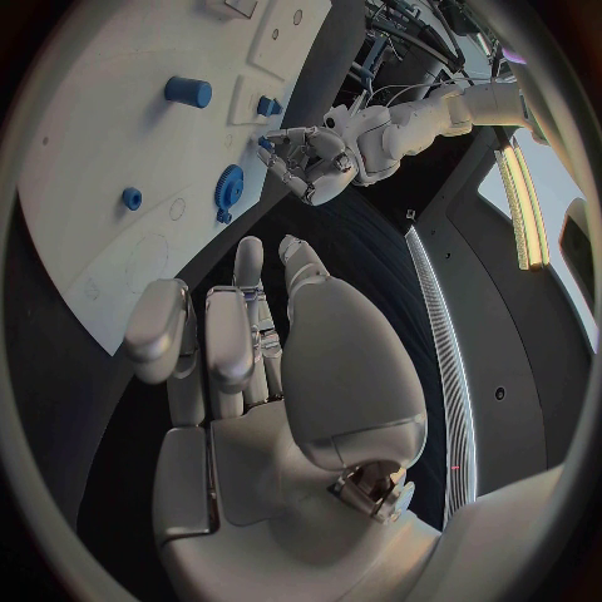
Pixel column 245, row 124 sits 185 mm from the camera.
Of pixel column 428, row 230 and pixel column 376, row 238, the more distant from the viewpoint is pixel column 428, row 230.
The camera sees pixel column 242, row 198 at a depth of 311 mm.
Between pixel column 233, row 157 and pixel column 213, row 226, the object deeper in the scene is pixel column 213, row 226.
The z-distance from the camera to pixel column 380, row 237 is 2001 mm.
